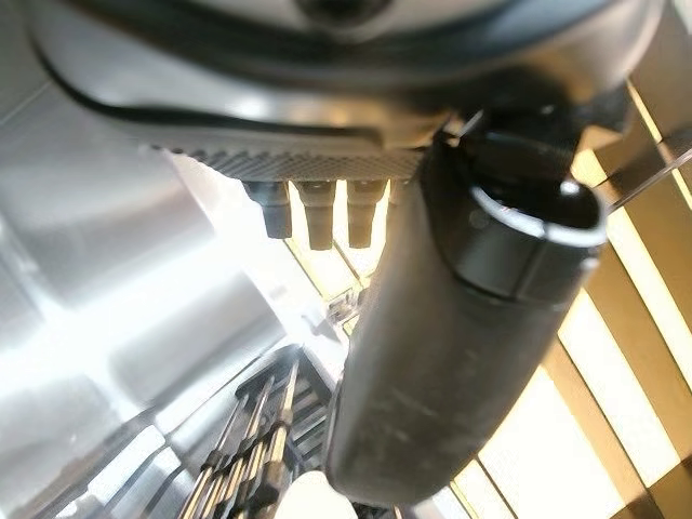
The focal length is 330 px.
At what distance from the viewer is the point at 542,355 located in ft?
0.201

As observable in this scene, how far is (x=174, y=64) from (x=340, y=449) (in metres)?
0.084

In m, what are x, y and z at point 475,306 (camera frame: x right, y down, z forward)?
(0.019, 0.006, 0.055)

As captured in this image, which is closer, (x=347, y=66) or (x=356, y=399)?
(x=347, y=66)

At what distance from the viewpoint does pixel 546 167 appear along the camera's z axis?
0.054m

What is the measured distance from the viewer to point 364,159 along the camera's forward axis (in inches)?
2.71

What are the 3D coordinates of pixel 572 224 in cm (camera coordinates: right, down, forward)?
(3.5, -0.8, 5.4)

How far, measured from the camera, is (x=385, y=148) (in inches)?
2.53

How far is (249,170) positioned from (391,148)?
0.111ft

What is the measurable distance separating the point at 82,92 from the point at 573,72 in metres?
0.072

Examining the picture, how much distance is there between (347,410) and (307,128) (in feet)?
0.198

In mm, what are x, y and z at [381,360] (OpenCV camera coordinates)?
(4, 18, 67)

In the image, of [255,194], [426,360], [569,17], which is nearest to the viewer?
[569,17]

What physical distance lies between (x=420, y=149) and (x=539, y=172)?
2.3cm

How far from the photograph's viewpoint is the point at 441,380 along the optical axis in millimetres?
63

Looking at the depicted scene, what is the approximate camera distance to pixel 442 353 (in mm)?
60

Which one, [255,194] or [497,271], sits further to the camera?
[255,194]

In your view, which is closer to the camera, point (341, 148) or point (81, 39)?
point (81, 39)

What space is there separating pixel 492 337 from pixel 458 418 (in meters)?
0.020

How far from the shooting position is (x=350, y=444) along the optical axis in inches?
3.08

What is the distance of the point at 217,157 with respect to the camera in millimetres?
69

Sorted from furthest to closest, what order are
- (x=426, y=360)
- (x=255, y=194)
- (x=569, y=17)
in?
(x=255, y=194), (x=426, y=360), (x=569, y=17)

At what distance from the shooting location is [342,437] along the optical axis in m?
0.080
